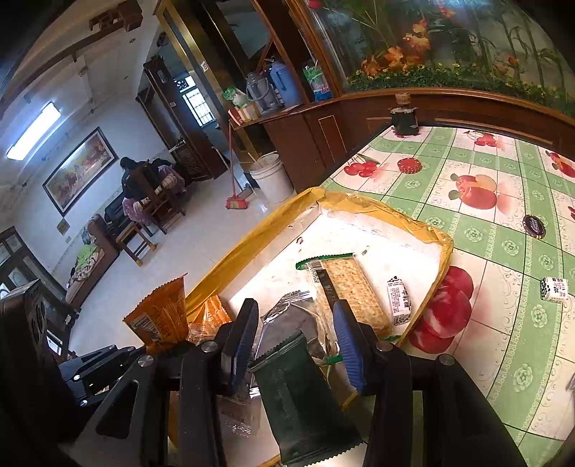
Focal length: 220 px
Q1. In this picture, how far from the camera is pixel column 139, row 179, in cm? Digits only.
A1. 227.0

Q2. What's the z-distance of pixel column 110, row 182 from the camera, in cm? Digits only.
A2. 330.2

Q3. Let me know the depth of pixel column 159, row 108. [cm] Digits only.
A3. 320.3

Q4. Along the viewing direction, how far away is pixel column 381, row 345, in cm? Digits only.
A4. 7.5

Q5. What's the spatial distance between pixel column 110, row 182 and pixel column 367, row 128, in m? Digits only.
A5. 4.819

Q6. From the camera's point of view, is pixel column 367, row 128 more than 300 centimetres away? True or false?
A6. False.

